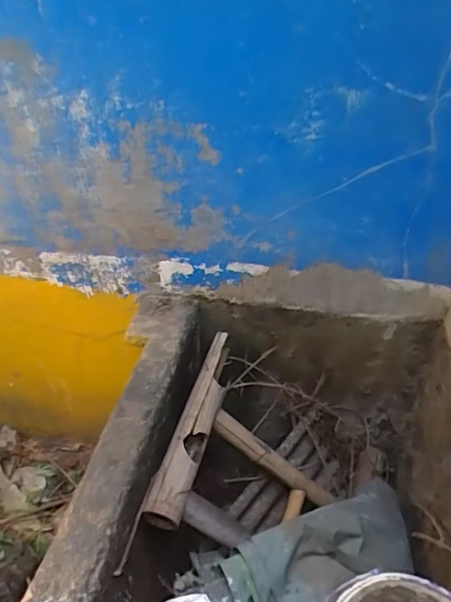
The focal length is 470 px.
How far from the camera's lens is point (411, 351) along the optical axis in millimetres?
1278

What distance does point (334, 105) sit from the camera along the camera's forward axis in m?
0.94

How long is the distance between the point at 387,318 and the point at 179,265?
558 millimetres

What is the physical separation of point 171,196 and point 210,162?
125 mm

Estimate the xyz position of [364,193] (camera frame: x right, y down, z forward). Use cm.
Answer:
(30.6, -23.7, 103.7)

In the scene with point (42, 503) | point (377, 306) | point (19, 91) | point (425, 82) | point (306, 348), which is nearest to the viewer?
point (425, 82)

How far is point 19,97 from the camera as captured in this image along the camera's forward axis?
3.400ft

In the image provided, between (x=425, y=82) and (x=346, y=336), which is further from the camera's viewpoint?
(x=346, y=336)

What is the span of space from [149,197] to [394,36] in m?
0.61

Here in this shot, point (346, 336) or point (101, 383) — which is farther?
point (101, 383)

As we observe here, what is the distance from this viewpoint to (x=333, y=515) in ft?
3.42

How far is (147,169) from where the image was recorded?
1.08 meters

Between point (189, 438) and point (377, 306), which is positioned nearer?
point (189, 438)

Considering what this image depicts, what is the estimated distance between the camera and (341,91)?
92.0cm

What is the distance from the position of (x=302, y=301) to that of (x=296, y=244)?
17.4 centimetres

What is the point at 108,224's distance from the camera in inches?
47.52

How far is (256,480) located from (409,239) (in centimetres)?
73.2

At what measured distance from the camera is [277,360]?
4.545 feet

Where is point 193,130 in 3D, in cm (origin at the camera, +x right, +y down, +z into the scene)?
(-7.0, -37.6, 103.4)

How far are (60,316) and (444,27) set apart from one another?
1198mm

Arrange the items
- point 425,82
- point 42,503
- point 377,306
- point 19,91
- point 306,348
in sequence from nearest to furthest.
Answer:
point 425,82 → point 19,91 → point 377,306 → point 306,348 → point 42,503

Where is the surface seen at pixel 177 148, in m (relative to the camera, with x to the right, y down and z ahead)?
(-0.109, -0.345, 1.062)

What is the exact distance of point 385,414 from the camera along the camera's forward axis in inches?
58.23
